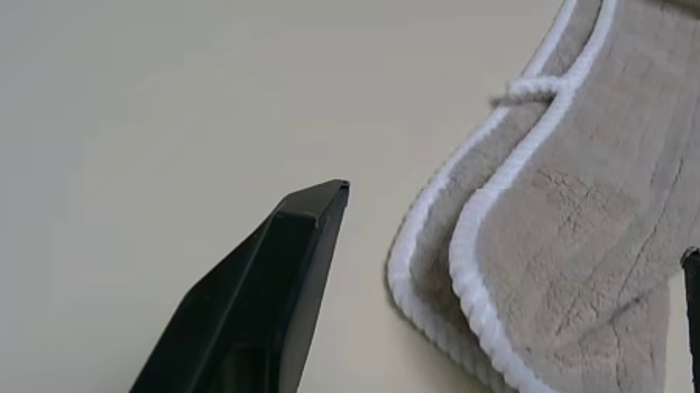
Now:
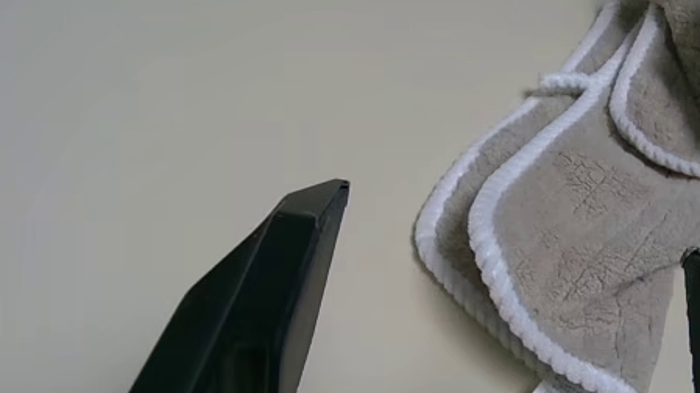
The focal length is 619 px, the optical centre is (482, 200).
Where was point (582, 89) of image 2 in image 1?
[553, 94]
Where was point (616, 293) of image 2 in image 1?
[612, 320]
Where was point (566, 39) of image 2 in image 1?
[529, 37]
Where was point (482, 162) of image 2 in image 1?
[454, 188]
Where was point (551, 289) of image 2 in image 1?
[542, 323]
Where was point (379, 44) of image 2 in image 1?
[330, 60]
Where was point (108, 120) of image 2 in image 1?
[28, 178]
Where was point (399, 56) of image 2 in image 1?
[353, 73]
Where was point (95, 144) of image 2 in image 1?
[15, 208]
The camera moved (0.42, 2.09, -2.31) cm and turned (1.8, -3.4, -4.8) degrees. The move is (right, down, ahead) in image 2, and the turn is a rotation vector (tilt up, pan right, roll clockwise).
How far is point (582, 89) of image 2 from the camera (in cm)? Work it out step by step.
Match in image 1: (553, 94)
Lens distortion: small
Corrected for the turn = (553, 94) rotated by (-1.8, 3.4, 4.8) degrees = (598, 121)
Disparity in y = 121 − 89 = 32 px
Pixels from centre = 121 − 200 = -79 px
Depth = (focal length × move down − pixels from centre × move ahead) ÷ disparity = (619 × 2.09 − (-79) × (-2.31)) ÷ 32 = (1293.71 − 182.49) ÷ 32 = 1111.22 ÷ 32 = 34.7 cm
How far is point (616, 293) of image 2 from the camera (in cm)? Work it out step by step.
Match in image 1: (612, 320)
Lens distortion: small
Corrected for the turn = (612, 320) rotated by (-1.8, 3.4, 4.8) degrees = (640, 354)
Disparity in y = 354 − 293 = 61 px
Pixels from centre = 354 − 200 = 154 px
Depth = (focal length × move down − pixels from centre × move ahead) ÷ disparity = (619 × 2.09 − 154 × (-2.31)) ÷ 61 = (1293.71 − (-355.74)) ÷ 61 = 1649.45 ÷ 61 = 27.0 cm
